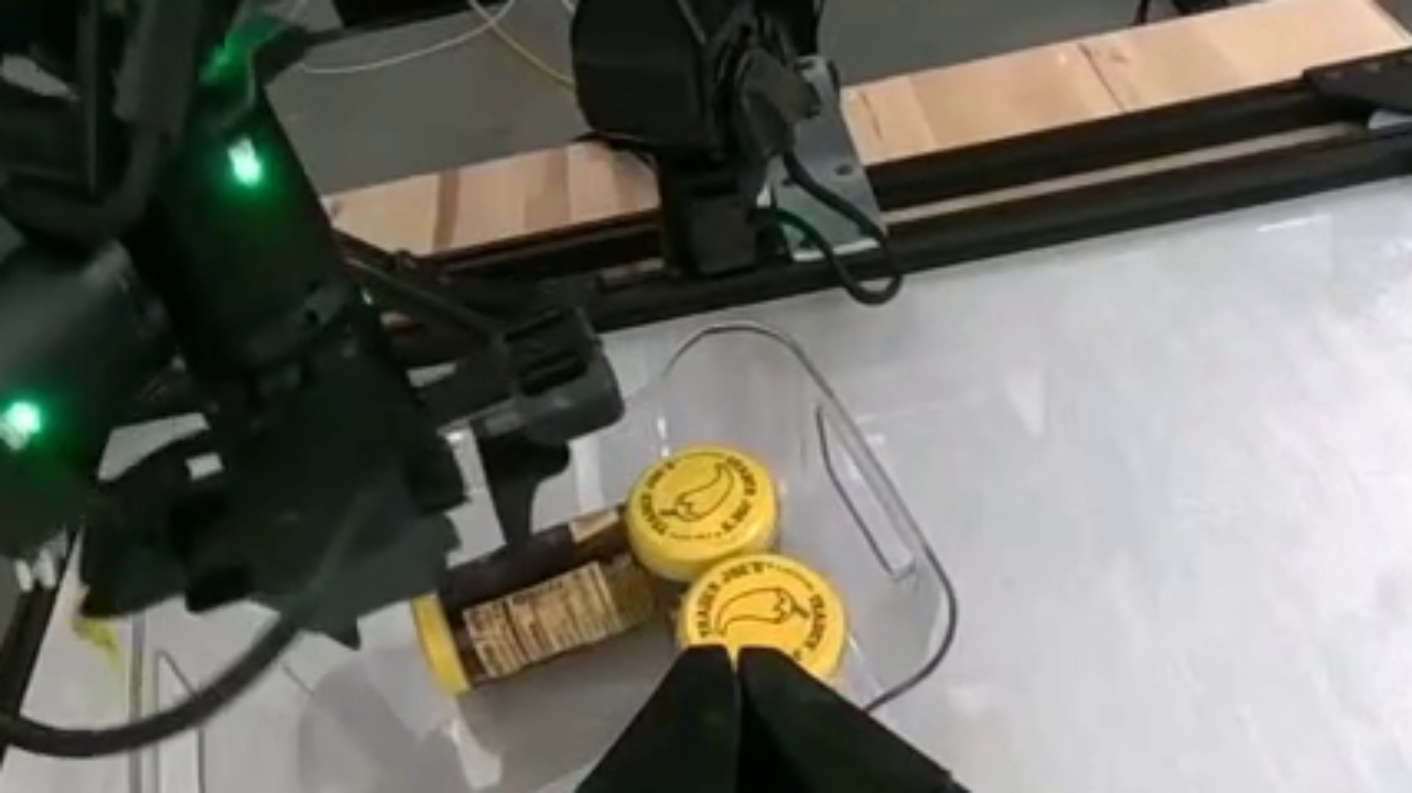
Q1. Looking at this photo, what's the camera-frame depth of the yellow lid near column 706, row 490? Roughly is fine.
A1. Close to 14 inches.

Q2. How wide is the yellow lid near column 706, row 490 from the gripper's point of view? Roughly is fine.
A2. That'd be about 2 inches.

